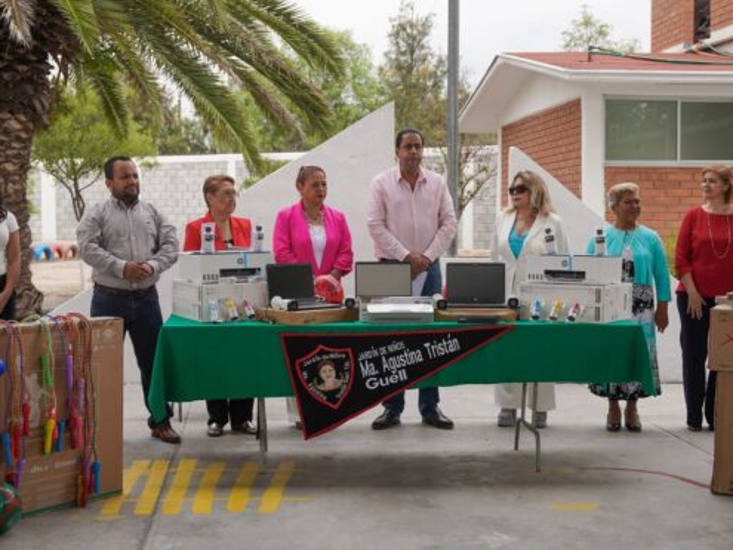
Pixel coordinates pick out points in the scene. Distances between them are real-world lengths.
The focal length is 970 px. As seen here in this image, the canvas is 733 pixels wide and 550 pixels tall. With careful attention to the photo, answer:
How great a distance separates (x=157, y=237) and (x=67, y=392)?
5.30 ft

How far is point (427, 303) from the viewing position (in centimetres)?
528

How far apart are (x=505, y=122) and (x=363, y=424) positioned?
9.87 m

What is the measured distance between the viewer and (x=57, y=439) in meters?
4.61

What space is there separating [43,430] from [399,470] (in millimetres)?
1935

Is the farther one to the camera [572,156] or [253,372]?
[572,156]

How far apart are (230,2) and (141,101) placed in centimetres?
238

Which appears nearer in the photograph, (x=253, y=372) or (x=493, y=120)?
(x=253, y=372)

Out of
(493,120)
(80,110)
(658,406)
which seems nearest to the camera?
(658,406)

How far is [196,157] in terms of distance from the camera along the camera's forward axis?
29.8 m

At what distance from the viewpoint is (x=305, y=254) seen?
6328 mm

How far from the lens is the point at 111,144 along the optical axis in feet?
72.2

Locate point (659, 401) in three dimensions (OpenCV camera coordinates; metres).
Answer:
(2.33, 1.00, 7.63)

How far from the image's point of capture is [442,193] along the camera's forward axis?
6.54 meters

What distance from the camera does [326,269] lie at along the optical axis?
251 inches

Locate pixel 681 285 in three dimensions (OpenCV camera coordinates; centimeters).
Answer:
(212, 7, 645)

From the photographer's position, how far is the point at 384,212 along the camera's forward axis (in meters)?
6.53

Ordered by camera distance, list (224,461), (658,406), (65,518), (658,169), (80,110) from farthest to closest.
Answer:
(80,110), (658,169), (658,406), (224,461), (65,518)

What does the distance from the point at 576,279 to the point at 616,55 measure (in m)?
8.58

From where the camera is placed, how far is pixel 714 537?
421 centimetres

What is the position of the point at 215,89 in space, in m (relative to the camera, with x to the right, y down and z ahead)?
(-1.45, -1.78, 9.32)

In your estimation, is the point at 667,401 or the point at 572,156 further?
the point at 572,156

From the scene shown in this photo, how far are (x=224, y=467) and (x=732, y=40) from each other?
499 inches
